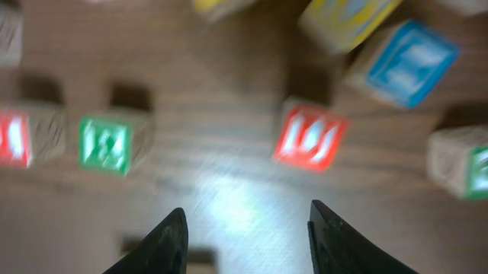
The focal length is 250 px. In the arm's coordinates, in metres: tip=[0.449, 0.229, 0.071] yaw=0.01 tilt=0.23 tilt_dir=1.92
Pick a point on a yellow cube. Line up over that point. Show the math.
Yellow cube: at (339, 22)
Going straight down, the gripper lands at: (250, 163)
Gap right in the picture ≈ 0.043 m
Gap up in the picture ≈ 0.083 m
Picture right, in the arm's axes = (cos(yaw), sin(yaw)) = (cos(0.01), sin(0.01)) = (1.000, 0.010)
Picture up, in the arm's axes = (-sin(yaw), cos(yaw)) = (-0.010, 1.000)
Move = gap right × picture right + gap up × picture up = 0.043 × (1.000, 0.010) + 0.083 × (-0.010, 1.000) = (0.042, 0.083) m
Target = tip + move = (0.449, 0.229) + (0.042, 0.083) = (0.491, 0.312) m
Distance to move = √(0.042² + 0.083²) = 0.093 m
Lined up already (within 0.02 m)? 0.093 ≥ 0.02, so no
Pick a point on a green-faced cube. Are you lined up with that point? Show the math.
Green-faced cube: at (458, 144)
Going straight down, the gripper lands at: (250, 163)
Gap right in the picture ≈ 0.115 m
Gap up in the picture ≈ 0.022 m
Picture right, in the arm's axes = (cos(yaw), sin(yaw)) = (cos(0.01), sin(0.01)) = (1.000, 0.010)
Picture up, in the arm's axes = (-sin(yaw), cos(yaw)) = (-0.010, 1.000)
Move = gap right × picture right + gap up × picture up = 0.115 × (1.000, 0.010) + 0.022 × (-0.010, 1.000) = (0.115, 0.023) m
Target = tip + move = (0.449, 0.229) + (0.115, 0.023) = (0.564, 0.252) m
Distance to move = √(0.115² + 0.023²) = 0.117 m
Lined up (within 0.02 m)? 0.117 ≥ 0.02, so no
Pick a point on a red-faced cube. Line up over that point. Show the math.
Red-faced cube: at (313, 128)
Going straight down, the gripper lands at: (250, 163)
Gap right in the picture ≈ 0.034 m
Gap up in the picture ≈ 0.032 m
Picture right, in the arm's axes = (cos(yaw), sin(yaw)) = (cos(0.01), sin(0.01)) = (1.000, 0.010)
Picture up, in the arm's axes = (-sin(yaw), cos(yaw)) = (-0.010, 1.000)
Move = gap right × picture right + gap up × picture up = 0.034 × (1.000, 0.010) + 0.032 × (-0.010, 1.000) = (0.034, 0.032) m
Target = tip + move = (0.449, 0.229) + (0.034, 0.032) = (0.483, 0.261) m
Distance to move = √(0.034² + 0.032²) = 0.047 m
Lined up already (within 0.02 m)? 0.047 ≥ 0.02, so no
